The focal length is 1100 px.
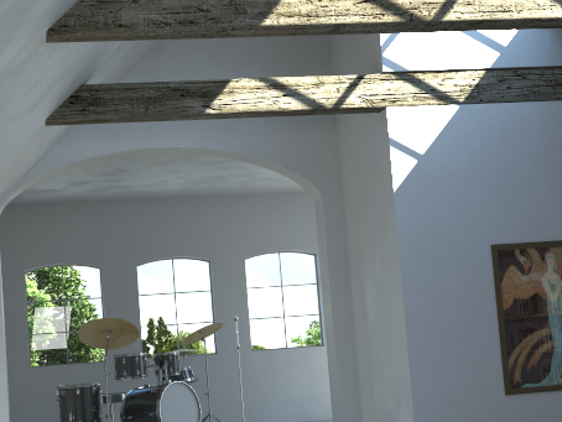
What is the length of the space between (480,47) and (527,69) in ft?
1.26

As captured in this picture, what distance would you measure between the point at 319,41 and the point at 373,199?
163cm

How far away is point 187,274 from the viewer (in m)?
13.9

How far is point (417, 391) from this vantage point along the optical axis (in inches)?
296

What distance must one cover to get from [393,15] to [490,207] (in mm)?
2476

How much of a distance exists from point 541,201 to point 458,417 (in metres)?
1.65

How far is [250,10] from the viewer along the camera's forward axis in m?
5.56

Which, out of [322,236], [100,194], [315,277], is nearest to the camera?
[322,236]

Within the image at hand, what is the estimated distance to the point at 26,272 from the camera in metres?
13.4

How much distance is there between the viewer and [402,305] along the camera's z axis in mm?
7595

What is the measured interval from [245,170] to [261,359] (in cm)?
284

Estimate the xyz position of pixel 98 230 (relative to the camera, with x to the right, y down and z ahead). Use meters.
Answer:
(-2.28, 0.25, 13.60)

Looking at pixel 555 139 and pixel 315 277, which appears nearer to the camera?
pixel 555 139

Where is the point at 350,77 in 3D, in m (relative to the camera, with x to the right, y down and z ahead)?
(0.48, -0.93, 7.73)

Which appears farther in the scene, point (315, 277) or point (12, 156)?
point (315, 277)

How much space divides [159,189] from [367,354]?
529cm

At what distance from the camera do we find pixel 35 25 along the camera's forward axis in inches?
199

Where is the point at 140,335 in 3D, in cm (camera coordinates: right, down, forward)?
(-175, 156, 1353)

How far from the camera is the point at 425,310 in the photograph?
760 cm

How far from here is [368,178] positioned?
8229mm

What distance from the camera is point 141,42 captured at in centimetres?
805

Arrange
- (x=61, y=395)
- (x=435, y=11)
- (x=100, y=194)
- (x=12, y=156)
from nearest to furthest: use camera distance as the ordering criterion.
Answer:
(x=435, y=11) → (x=12, y=156) → (x=61, y=395) → (x=100, y=194)

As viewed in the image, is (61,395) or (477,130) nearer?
(477,130)
